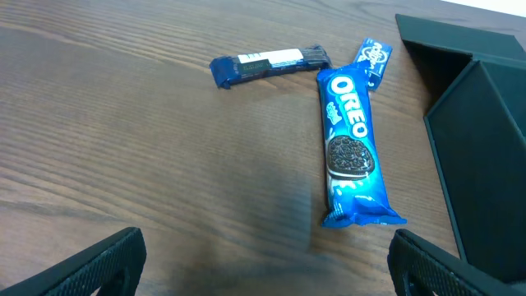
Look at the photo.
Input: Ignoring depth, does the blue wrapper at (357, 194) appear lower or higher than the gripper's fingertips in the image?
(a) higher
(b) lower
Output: (a)
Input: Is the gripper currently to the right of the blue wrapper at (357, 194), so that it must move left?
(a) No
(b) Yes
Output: (a)
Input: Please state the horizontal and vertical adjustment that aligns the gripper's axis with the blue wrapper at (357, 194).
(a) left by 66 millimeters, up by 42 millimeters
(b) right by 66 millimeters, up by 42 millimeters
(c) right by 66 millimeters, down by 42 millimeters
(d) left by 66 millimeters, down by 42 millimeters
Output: (c)
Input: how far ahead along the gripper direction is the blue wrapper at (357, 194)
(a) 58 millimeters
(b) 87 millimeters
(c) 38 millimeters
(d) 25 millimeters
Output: (b)
